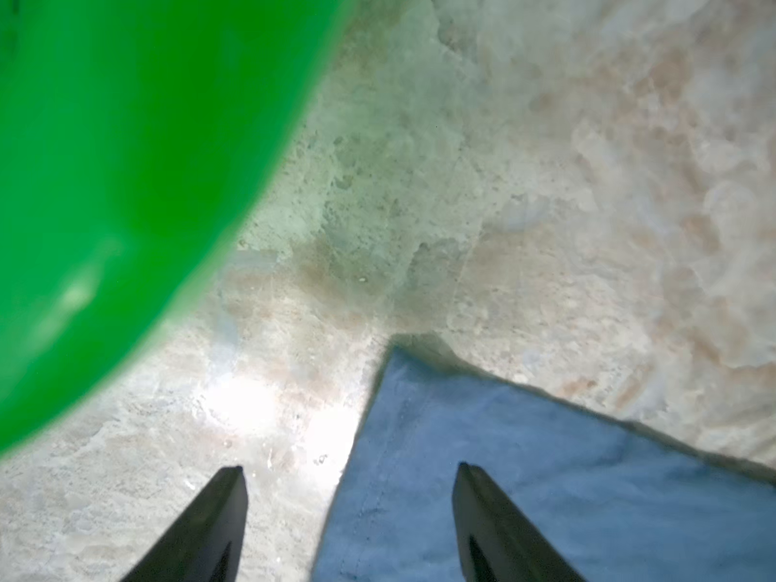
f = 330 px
Input: What lateral offset do the fingertips have to make up to be aligned with the cloth at (642,514)?
Output: right: 126 mm
Input: My hand camera: how far up or down to the cloth at (642,514) from my aim?
Output: down: 53 mm
Input: How far must you still advance to be level with the cloth at (642,514)?
Output: around 22 mm
